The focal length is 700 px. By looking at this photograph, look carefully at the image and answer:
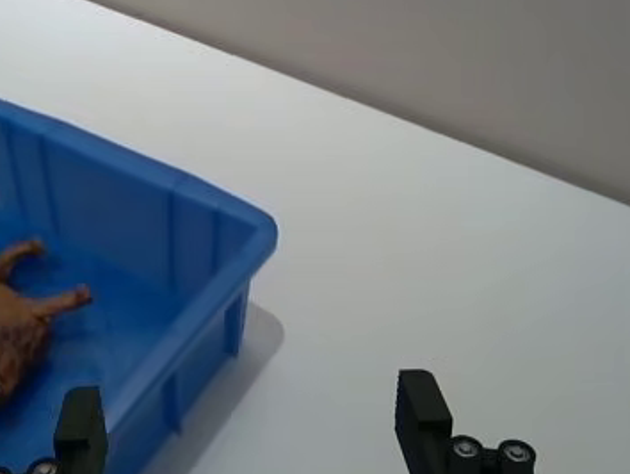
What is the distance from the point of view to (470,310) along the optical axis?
37.7 cm

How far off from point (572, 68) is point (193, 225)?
0.257 m

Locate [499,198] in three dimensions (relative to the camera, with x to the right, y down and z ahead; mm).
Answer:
(112, -24, 446)

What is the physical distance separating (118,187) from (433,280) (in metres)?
0.175

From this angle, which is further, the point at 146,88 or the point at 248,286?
the point at 146,88

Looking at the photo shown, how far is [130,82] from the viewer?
0.491 metres

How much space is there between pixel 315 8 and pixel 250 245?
0.263m

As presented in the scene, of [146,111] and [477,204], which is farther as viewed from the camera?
[146,111]

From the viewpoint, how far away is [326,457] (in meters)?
0.301

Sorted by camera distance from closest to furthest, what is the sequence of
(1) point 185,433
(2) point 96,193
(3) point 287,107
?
(1) point 185,433, (2) point 96,193, (3) point 287,107

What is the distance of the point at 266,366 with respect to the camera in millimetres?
330

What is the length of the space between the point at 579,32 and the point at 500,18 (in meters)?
0.045

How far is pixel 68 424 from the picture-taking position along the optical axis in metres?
0.153

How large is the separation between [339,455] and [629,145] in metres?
0.270

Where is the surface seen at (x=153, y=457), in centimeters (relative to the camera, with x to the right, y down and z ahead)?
(-6.7, 9.1, 28.6)

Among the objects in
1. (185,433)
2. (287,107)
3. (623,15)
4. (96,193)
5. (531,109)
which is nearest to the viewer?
(185,433)

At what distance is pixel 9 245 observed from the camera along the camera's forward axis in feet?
1.166

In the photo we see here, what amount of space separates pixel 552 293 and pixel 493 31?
0.537ft

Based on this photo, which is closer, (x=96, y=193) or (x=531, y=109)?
(x=96, y=193)

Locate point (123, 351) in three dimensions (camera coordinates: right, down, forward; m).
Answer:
(-0.089, 0.054, 0.320)

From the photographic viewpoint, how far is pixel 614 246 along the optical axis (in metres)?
0.428

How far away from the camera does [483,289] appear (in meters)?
0.389

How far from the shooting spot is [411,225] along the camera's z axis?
0.419m
